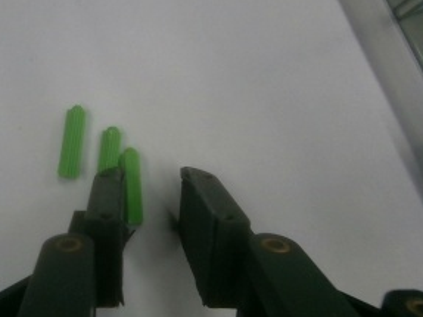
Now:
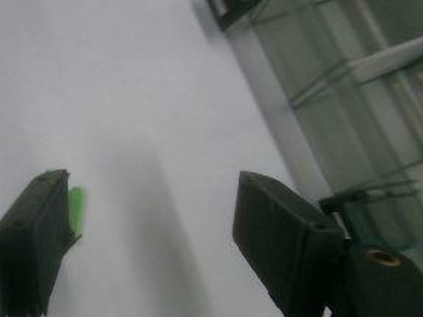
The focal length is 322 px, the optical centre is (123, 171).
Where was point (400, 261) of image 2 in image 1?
on the gripper
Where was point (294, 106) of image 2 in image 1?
[398, 17]
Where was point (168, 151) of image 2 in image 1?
[231, 80]
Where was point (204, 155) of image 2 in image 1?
[277, 85]
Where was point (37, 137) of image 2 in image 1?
[64, 66]
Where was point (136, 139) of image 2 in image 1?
[189, 66]
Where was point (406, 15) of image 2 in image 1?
out of view
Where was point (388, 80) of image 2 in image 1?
out of view
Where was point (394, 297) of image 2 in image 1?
on the gripper
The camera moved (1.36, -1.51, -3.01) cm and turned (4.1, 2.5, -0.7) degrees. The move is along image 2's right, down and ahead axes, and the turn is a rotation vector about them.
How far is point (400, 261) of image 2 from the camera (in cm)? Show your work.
In image 1: it moves with the camera, so can't triangulate
Estimated depth ~ 6.4 cm
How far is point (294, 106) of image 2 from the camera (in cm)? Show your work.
In image 1: (398, 17)
Lens distortion: small
Without the rotation = (398, 17) rotated by (-4.1, -2.5, 0.7) degrees = (369, 52)
Disparity in x = 369 - 294 = 75 px
Pixels from centre = 369 - 123 = 246 px
Depth = (focal length * move right - pixels from centre * move ahead) / disparity = (322 * 1.36 - 246 * (-3.01)) / 75 = (437.92 - (-740.46)) / 75 = 1178.38 / 75 = 15.7 cm
